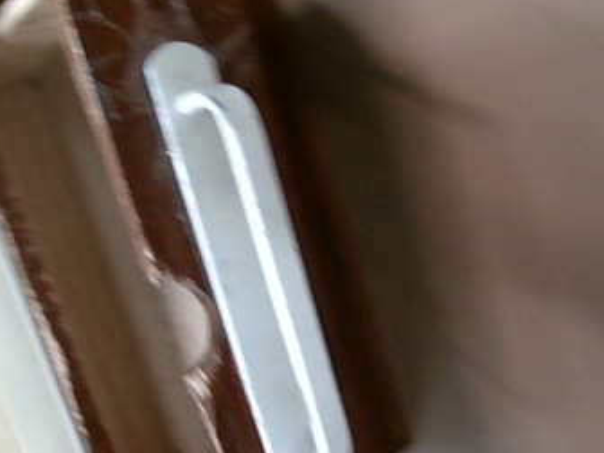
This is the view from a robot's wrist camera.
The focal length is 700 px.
[request] Which of pixel (168, 209) and pixel (439, 266) is at the front, depth-wise?
[reply] pixel (168, 209)
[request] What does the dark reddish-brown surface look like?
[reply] It looks glossy, with faint lighter streaks near the top.
[request] In terms of distance from the camera, does pixel (114, 78) exceed pixel (470, 356)?
[reply] no
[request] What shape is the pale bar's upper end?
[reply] The upper end is rounded.
[request] How far does pixel (513, 441) lie from the point of view of this shot? Report lengths in cm. Leave out the unit.
[reply] 42.1
[request] Can you tell if the white bar handle @ (254, 324) is closer to the camera than pixel (585, 390)?
[reply] yes
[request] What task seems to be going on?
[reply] Possibly opening or closing a drawer
